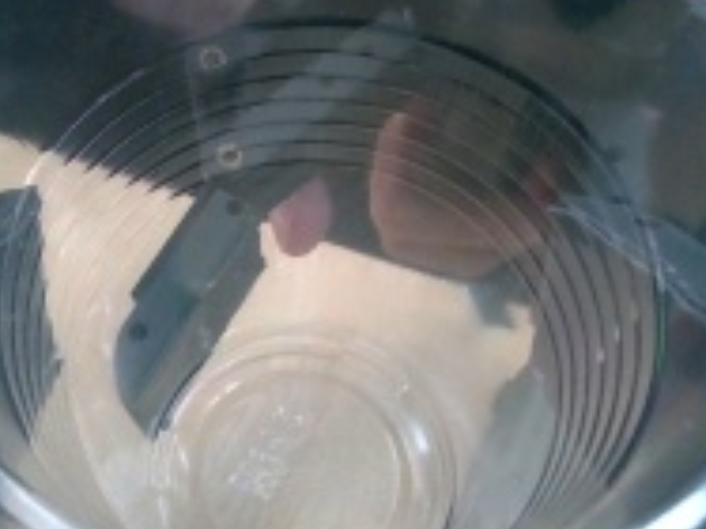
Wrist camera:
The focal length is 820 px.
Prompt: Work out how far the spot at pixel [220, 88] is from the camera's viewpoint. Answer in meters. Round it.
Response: 0.12

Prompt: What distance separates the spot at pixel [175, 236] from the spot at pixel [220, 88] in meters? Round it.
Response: 0.02

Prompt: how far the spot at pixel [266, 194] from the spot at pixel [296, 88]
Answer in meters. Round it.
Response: 0.02

